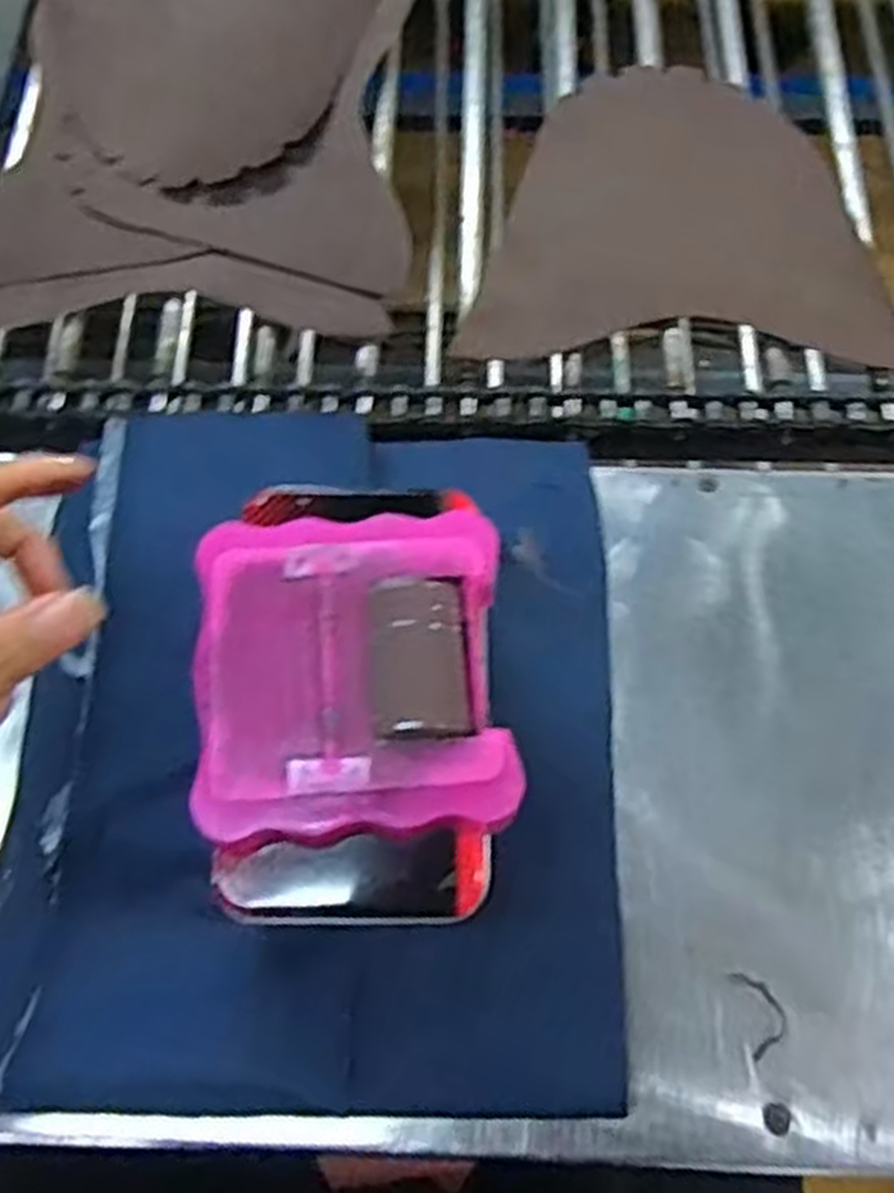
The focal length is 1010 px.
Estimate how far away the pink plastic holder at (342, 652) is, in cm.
34.9
